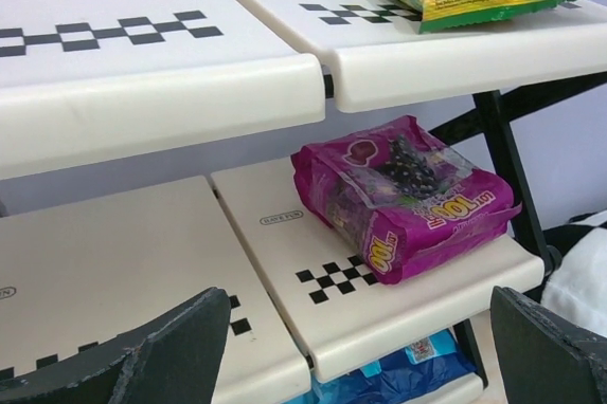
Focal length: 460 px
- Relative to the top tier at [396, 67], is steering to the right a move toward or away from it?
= toward
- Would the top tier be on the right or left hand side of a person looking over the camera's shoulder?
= right
